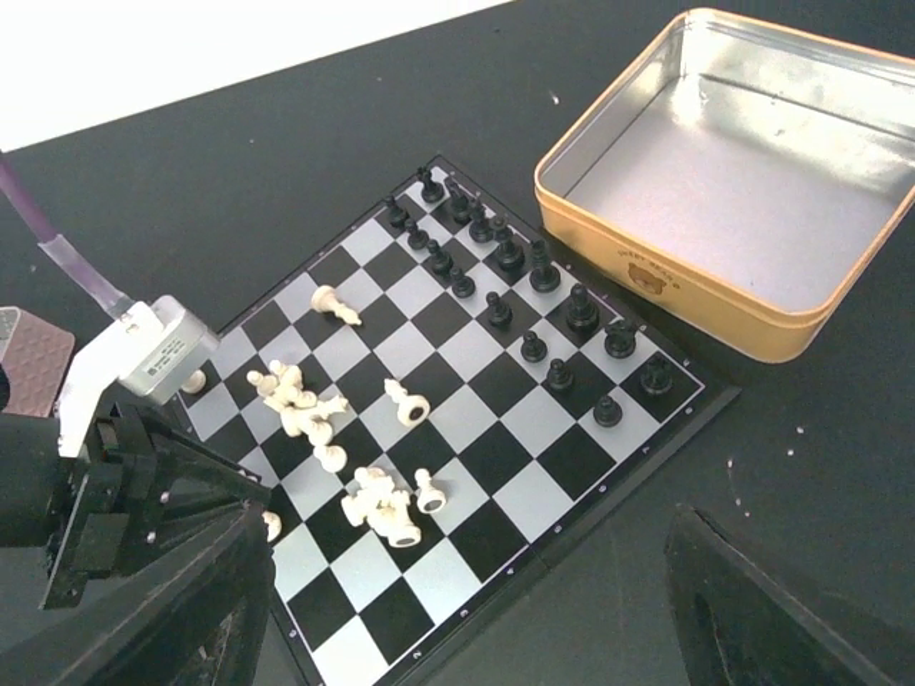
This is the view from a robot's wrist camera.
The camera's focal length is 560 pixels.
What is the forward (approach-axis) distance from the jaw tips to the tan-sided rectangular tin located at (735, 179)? About 12.3 in, forward only.
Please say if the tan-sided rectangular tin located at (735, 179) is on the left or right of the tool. Right, as far as I can tell.
